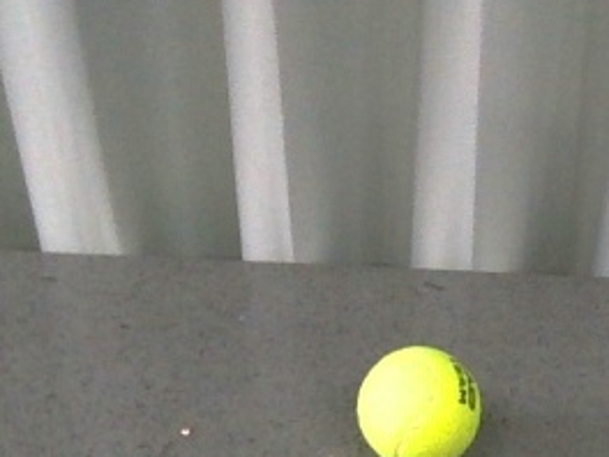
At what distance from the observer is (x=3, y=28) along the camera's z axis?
0.659 metres

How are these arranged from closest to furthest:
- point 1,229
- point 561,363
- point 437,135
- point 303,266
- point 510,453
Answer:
point 510,453 → point 561,363 → point 437,135 → point 303,266 → point 1,229

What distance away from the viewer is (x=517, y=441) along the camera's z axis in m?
0.522

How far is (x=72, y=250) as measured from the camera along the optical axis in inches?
29.21

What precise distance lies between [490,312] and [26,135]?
358 millimetres

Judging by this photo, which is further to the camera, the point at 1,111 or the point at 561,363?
the point at 1,111

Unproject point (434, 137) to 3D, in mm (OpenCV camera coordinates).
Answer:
(95, -65, 666)

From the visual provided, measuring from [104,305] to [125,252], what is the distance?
78 millimetres

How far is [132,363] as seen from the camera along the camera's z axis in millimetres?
602

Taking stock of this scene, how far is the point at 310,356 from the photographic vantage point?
60.4 cm

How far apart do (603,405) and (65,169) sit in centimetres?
41.6

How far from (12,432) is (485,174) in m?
0.357

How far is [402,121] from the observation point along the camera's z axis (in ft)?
2.213

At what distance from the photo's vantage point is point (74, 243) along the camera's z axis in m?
0.737

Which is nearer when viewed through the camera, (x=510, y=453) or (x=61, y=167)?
(x=510, y=453)

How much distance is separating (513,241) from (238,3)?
26.5 cm

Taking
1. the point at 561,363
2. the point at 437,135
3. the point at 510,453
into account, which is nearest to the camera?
the point at 510,453

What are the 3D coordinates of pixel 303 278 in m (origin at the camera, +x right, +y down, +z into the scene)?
(0.001, 0.038, 0.701)

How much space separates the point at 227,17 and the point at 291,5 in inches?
1.86

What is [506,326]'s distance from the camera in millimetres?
638

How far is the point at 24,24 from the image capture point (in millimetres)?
649

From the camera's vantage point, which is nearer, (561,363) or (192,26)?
(561,363)

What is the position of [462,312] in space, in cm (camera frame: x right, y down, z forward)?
(11.4, 6.1, 65.4)
